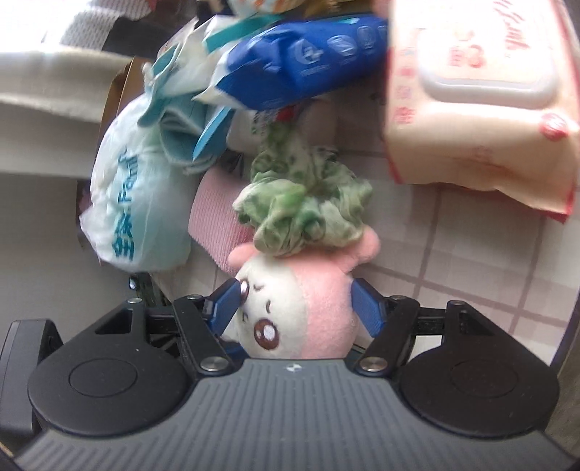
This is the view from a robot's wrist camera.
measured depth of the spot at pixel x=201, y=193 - 0.288 meters.
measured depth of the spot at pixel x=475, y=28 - 0.091 meters.
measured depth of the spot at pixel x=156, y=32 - 0.974 meters.
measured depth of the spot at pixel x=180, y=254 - 0.307 meters.
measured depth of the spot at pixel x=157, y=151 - 0.276 meters.
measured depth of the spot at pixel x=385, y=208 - 0.193 meters.
